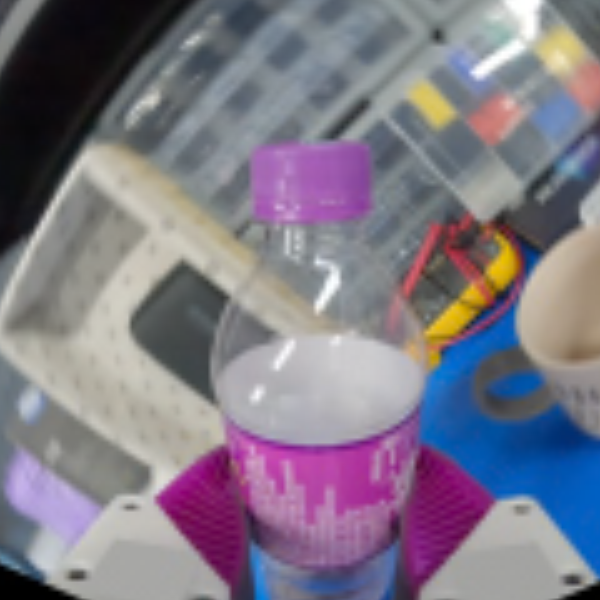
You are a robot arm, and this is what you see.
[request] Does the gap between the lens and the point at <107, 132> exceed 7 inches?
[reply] yes
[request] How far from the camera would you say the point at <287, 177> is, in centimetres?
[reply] 9.3 centimetres
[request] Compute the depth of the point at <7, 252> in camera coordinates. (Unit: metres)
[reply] 0.556 metres
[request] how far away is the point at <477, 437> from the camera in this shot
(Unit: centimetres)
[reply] 29.4 centimetres
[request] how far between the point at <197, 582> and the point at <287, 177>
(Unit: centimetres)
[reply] 8.9 centimetres
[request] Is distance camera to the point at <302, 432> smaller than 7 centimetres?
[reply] no
